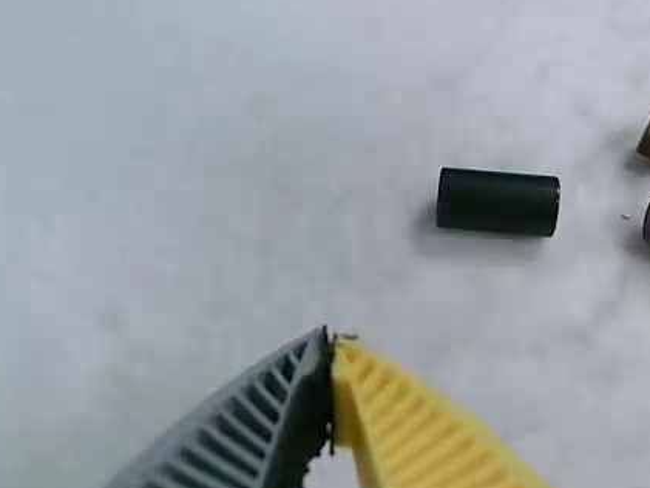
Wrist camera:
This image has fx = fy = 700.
Estimate the distance from the camera to the spot at (124, 173).
Answer: 21.2 cm
If I'm looking through this camera, how far away is the spot at (334, 94)?
Answer: 22.0 cm
Where along the depth axis is the spot at (64, 411), counting from the camera?
Answer: 18.0 cm
Could you estimate how far the spot at (573, 427) is from the camera?
Answer: 16.8 cm
Of the spot at (494, 471) and the spot at (142, 189), which sits deeper in the scene?
Answer: the spot at (142, 189)
